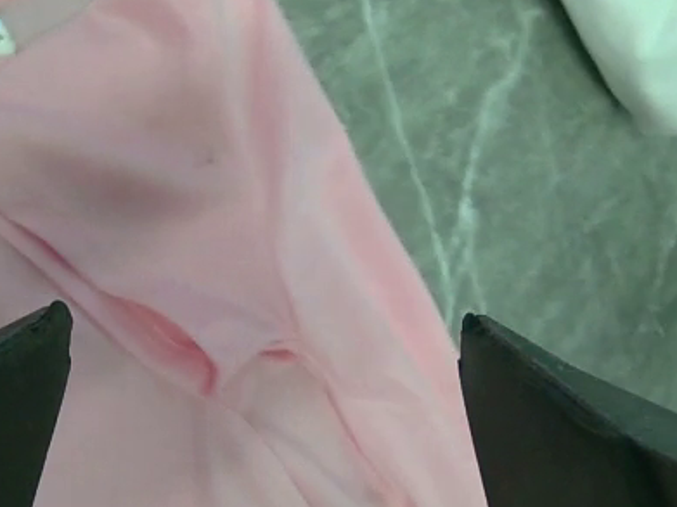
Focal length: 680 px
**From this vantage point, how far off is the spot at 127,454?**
The estimated depth of the spot at 127,454 from the camera is 27.2cm.

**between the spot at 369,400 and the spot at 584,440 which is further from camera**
Of the two, the spot at 369,400 and the spot at 584,440, the farther is the spot at 369,400.

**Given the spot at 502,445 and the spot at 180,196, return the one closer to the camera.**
Between the spot at 502,445 and the spot at 180,196, the lens is nearest to the spot at 502,445.

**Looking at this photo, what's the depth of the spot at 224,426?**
From the lens, the spot at 224,426 is about 29.6cm away.

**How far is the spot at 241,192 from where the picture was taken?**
Looking through the camera, the spot at 241,192 is about 30.8cm away.

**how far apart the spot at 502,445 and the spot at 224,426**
The direct distance between the spot at 502,445 and the spot at 224,426 works out to 19.7cm.

